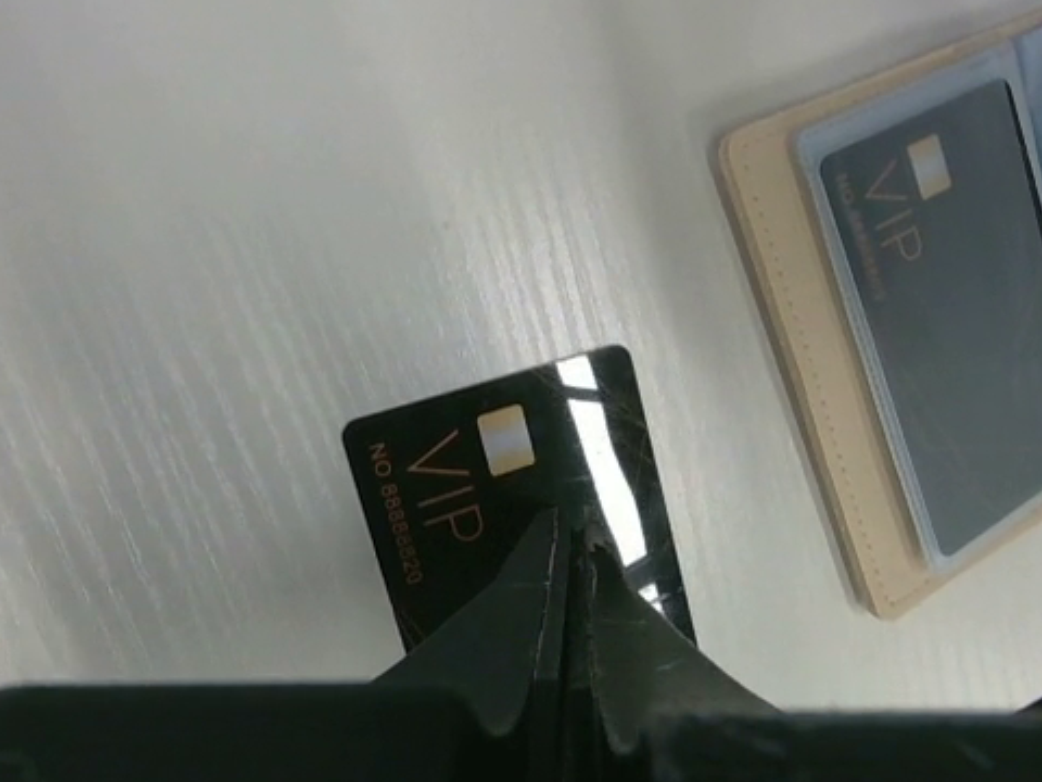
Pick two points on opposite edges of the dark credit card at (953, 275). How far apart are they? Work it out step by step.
True size ~ 8.6 cm
Edge pixels: (911, 117), (1015, 508)
Size in the image = sqrt((1015 - 911)**2 + (508 - 117)**2) = 405 px
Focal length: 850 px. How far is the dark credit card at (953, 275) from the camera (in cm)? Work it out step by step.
Depth = focal length * true size / size in the image = 850 * 8.6 / 405 = 18.0 cm
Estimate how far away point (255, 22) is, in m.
0.13
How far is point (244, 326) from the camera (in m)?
0.13
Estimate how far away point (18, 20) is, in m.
0.12
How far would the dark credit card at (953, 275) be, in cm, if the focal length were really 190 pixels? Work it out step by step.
Depth = focal length * true size / size in the image = 190 * 8.6 / 405 = 4.0 cm
